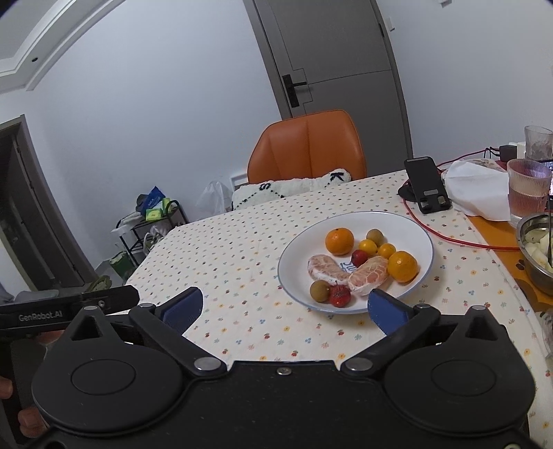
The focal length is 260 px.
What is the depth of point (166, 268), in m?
0.51
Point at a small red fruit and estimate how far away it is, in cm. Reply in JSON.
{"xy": [359, 257], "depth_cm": 33.2}
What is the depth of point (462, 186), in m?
0.36
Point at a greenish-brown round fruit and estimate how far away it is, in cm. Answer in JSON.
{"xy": [374, 236], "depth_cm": 35.8}
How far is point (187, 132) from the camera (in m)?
1.73
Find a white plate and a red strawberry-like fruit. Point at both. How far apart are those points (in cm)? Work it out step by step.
White plate: pixel (420, 238), depth ≈ 30.9 cm
Red strawberry-like fruit: pixel (339, 295), depth ≈ 28.3 cm
Gap in the image plane ≈ 13.3 cm
Depth gap = 30.9 - 28.3 = 2.6 cm
Distance = √(gap in the image plane² + depth gap²) = √(13.3² + 2.6²) = 13.6 cm
